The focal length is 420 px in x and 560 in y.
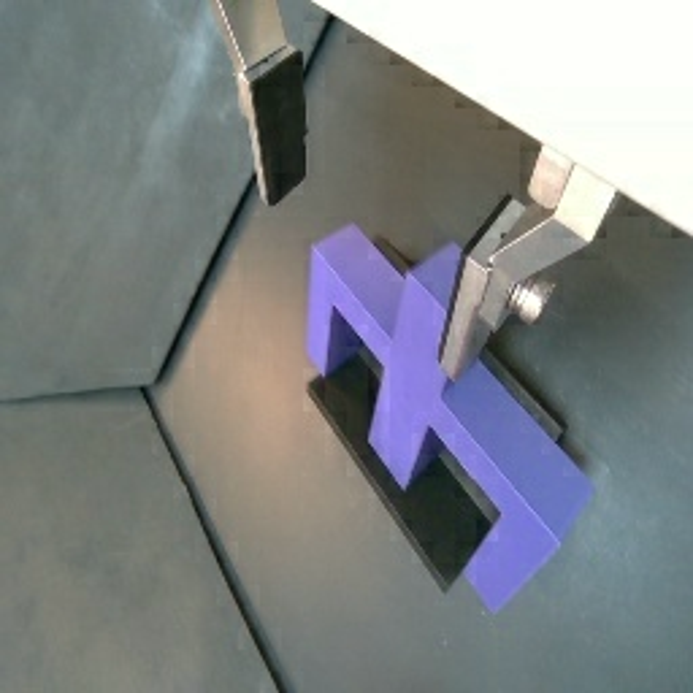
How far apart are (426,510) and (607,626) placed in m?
0.097

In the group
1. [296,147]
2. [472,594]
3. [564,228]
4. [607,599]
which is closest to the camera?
[564,228]

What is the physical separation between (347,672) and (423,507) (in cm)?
11.4

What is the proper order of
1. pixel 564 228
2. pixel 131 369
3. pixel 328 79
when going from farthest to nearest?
1. pixel 131 369
2. pixel 328 79
3. pixel 564 228

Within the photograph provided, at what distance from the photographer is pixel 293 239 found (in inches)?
13.03

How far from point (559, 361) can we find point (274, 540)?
218 millimetres

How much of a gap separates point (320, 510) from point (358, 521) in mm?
31

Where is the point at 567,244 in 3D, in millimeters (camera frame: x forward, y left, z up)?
(90, -49, 16)

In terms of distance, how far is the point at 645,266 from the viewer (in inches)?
8.37

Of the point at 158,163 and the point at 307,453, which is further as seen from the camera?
the point at 158,163

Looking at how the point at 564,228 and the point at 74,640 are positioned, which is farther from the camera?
the point at 74,640

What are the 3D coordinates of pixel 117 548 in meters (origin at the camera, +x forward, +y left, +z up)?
(0.337, 0.178, -0.122)

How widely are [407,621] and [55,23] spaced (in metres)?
0.401

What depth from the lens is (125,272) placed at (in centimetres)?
36.4

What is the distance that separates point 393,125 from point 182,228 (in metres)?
0.186

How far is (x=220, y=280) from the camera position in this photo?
369 mm

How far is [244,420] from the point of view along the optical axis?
0.343 metres

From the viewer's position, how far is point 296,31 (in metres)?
0.319

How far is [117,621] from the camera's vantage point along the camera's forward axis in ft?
1.024

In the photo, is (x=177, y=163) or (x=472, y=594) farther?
(x=177, y=163)

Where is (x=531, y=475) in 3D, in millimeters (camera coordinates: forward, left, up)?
(173, -80, -40)

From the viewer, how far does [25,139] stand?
33.0 cm

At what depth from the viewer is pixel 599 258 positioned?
0.223 m
